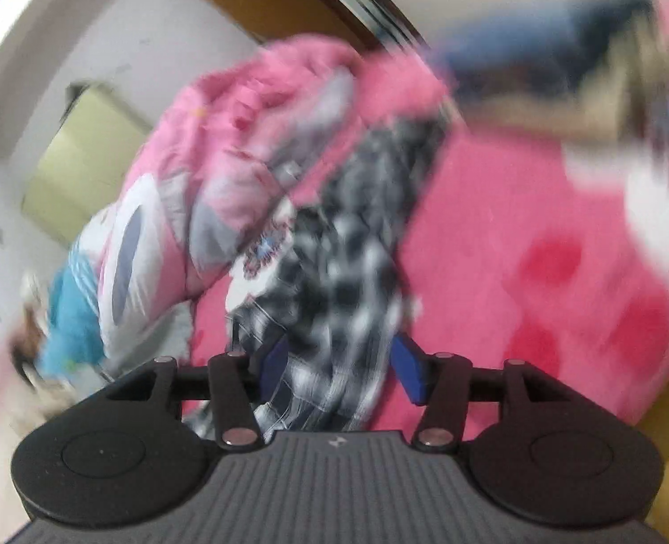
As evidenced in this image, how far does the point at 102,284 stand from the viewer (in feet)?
1.917

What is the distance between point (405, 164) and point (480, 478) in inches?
14.99

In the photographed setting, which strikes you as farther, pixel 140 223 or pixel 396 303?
pixel 140 223

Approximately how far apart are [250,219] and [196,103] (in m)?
0.430

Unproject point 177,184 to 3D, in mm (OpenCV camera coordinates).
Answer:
(-322, -177, 608)

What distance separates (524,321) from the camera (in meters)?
0.172

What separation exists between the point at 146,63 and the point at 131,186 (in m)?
2.107

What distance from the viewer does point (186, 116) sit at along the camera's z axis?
0.702 m

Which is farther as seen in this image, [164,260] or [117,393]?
[164,260]

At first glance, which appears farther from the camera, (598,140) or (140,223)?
(140,223)

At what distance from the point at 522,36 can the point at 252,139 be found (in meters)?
0.627

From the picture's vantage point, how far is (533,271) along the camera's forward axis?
0.604 ft

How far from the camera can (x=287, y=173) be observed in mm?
592

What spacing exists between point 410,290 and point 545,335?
12.1 centimetres

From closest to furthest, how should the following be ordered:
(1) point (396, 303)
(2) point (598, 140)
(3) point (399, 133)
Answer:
(2) point (598, 140) < (1) point (396, 303) < (3) point (399, 133)

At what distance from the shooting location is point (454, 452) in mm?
54

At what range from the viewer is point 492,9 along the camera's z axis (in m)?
1.011

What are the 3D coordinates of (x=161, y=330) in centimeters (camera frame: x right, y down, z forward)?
(-35.3, 12.0, 60.4)

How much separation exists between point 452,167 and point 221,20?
2560mm

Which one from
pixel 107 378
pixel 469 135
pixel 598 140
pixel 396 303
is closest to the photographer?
pixel 598 140

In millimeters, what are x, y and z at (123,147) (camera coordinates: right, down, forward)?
(-1429, -835, 1803)

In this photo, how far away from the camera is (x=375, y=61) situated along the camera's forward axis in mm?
880

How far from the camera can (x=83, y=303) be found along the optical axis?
27.04 inches
